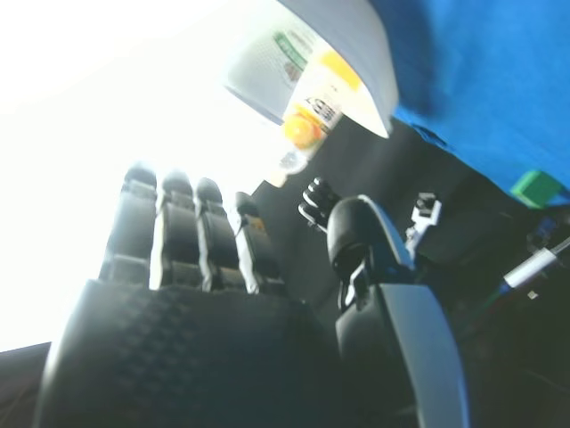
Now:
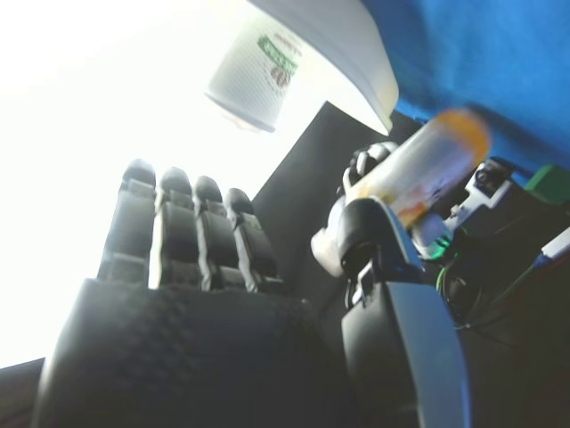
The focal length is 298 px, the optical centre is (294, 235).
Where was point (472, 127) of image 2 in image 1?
moved
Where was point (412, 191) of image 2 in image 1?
moved
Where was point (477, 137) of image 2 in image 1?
moved
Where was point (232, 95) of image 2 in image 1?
[247, 86]
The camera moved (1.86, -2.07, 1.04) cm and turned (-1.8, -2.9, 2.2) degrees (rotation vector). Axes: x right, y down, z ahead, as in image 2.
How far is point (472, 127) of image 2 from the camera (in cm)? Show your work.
Same point in image 1: it moved, so can't triangulate
Estimated depth ≈ 26.9 cm
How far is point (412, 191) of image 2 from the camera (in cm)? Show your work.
Same point in image 1: it moved, so can't triangulate
Estimated depth ≈ 27.7 cm
